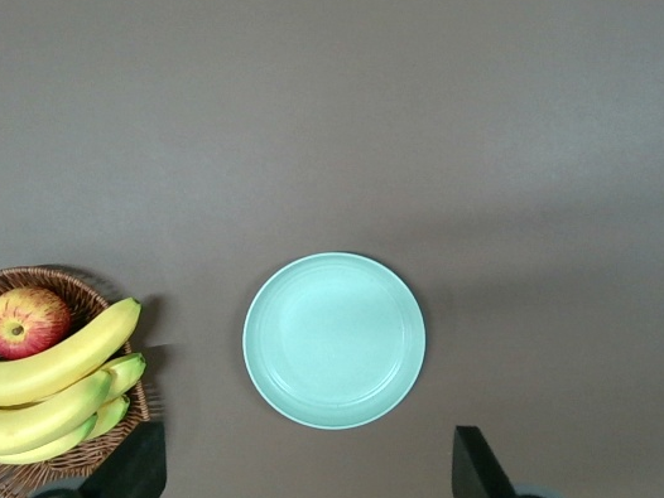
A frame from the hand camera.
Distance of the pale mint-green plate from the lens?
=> 553 millimeters.
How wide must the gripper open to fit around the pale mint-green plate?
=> 203 millimeters.
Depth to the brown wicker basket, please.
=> 514 millimeters.
